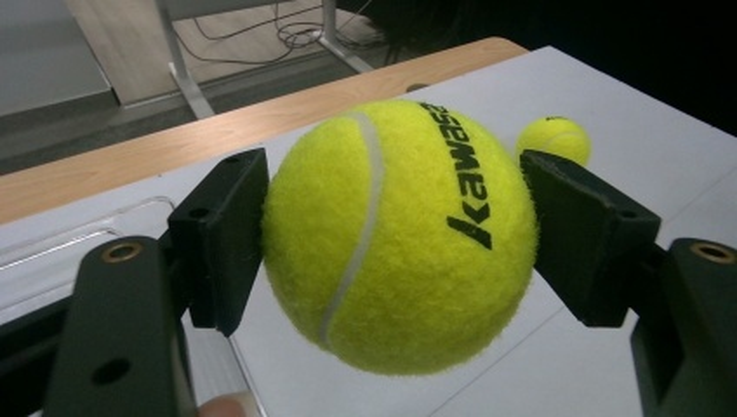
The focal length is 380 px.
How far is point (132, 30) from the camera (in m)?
2.017
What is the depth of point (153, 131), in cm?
148.4
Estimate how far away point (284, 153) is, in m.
0.386
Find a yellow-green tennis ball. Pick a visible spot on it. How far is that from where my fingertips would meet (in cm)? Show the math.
Where the fingertips would meet: at (385, 192), depth ~ 10.8 cm
Yellow-green tennis ball: at (400, 226), depth ~ 6.0 cm
Ahead = object depth - fingertip depth = 6.0 - 10.8 = -4.8 cm
Right of the fingertips ~ 0.0 cm
Down from the fingertips ~ 0.8 cm
Straight-line distance = sqrt(ahead**2 + right**2 + down**2) = sqrt((-4.8)**2 + 0.0**2 + 0.8**2) = 4.9 cm
